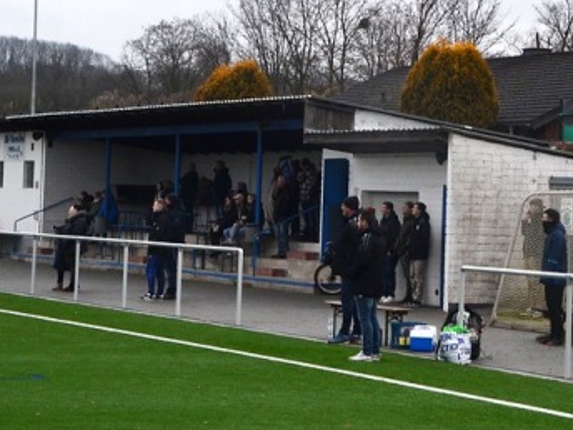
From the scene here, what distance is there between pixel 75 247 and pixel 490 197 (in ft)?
24.7

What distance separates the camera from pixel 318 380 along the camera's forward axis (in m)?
14.9

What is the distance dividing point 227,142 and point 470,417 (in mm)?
26155

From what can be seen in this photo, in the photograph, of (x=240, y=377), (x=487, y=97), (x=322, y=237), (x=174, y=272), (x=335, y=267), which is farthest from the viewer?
(x=487, y=97)

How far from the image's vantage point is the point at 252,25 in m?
64.9

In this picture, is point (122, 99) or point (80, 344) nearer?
point (80, 344)

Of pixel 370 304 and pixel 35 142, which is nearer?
pixel 370 304

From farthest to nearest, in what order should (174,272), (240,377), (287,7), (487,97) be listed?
(287,7)
(487,97)
(174,272)
(240,377)

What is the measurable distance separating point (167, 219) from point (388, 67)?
39.6 m

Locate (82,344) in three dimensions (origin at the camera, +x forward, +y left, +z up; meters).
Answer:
(18.05, 2.58, -1.63)

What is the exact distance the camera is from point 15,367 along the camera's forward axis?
15.4 m

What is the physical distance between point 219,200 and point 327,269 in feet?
27.0

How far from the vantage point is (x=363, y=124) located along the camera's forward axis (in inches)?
1154

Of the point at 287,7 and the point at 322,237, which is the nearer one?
the point at 322,237

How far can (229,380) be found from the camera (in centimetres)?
1471

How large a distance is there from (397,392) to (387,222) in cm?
1185

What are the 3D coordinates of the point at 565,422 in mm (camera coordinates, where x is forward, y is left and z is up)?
(12469, -2475, -1842)

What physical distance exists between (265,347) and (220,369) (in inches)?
99.0

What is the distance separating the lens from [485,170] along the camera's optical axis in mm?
25666

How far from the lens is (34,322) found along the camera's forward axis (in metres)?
20.7

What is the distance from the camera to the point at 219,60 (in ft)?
229

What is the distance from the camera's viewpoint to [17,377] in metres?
14.5

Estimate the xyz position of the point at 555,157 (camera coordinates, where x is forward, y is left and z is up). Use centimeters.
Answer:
(2631, -505, 108)
